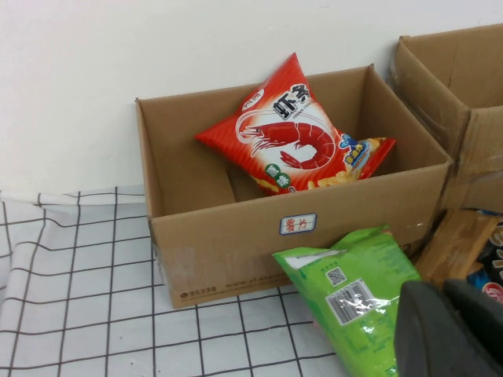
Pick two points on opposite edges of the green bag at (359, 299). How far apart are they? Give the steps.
True size: about 10.3 cm
Endpoints: (320, 325), (413, 266)
Apparent size = sqrt((413 - 320)^2 + (325 - 266)^2) = 110 px
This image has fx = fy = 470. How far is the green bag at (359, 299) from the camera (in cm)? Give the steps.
Depth = focal length * true size / apparent size = 470 * 10.3 / 110 = 44.0 cm
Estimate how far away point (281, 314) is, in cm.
53.3
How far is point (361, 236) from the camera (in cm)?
48.2
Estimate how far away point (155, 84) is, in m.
0.592
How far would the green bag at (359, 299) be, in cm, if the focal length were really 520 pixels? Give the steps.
Depth = focal length * true size / apparent size = 520 * 10.3 / 110 = 48.7 cm
